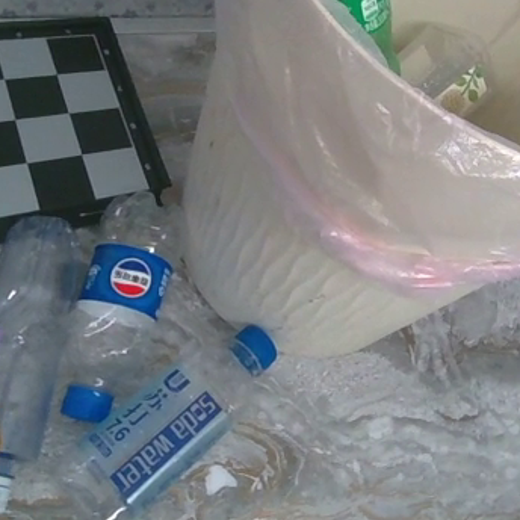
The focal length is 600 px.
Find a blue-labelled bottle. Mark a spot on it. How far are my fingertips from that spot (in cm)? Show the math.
Where the fingertips would meet: at (290, 426), depth ~ 9.3 cm
Blue-labelled bottle: at (156, 436), depth ~ 35.3 cm
Ahead = object depth - fingertip depth = 35.3 - 9.3 = 26.0 cm
Right of the fingertips ~ -7.7 cm
Down from the fingertips ~ 10.4 cm
Total distance = sqrt(ahead**2 + right**2 + down**2) = sqrt(26.0**2 + (-7.7)**2 + 10.4**2) = 29.0 cm
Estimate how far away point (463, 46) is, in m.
0.44
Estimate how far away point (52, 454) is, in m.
0.38
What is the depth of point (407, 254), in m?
0.27
